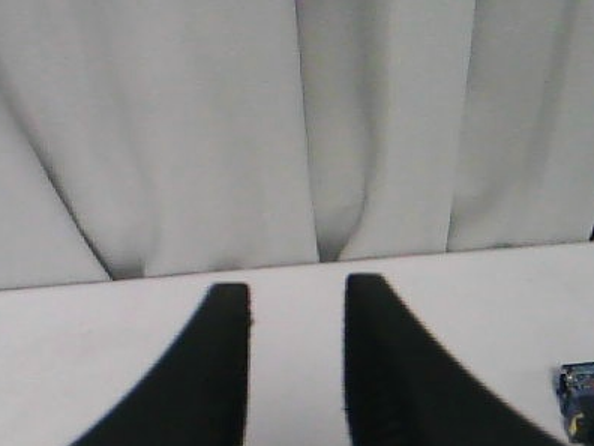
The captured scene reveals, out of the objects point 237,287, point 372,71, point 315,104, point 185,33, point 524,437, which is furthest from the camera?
point 315,104

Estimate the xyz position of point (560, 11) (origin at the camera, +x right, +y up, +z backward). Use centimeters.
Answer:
(15.9, 12.7, -43.4)

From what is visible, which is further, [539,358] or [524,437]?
[539,358]

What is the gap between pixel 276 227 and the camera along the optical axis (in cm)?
55.1

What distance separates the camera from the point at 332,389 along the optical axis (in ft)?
1.697

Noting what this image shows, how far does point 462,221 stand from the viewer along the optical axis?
23.05 inches

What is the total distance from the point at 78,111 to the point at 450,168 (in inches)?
10.13

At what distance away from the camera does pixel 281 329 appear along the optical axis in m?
0.556

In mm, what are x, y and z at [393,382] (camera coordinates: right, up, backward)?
(12, -19, -90)

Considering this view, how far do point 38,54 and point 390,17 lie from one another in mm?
213

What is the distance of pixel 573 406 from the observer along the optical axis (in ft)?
1.539

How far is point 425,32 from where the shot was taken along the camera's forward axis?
1.402ft

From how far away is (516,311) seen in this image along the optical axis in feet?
1.831

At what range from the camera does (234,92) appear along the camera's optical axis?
452 mm

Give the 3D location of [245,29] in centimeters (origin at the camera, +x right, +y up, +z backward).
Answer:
(-3.0, 11.2, -41.9)

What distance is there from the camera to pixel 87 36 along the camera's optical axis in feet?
1.419

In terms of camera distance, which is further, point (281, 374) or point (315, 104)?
point (281, 374)

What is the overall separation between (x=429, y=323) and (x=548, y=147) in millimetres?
154

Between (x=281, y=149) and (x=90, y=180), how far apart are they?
0.137 metres

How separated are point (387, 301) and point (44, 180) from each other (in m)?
0.431

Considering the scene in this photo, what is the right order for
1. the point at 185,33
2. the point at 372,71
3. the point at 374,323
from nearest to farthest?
1. the point at 374,323
2. the point at 185,33
3. the point at 372,71

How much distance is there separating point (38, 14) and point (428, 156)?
0.267m

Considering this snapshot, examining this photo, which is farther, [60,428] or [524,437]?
[60,428]
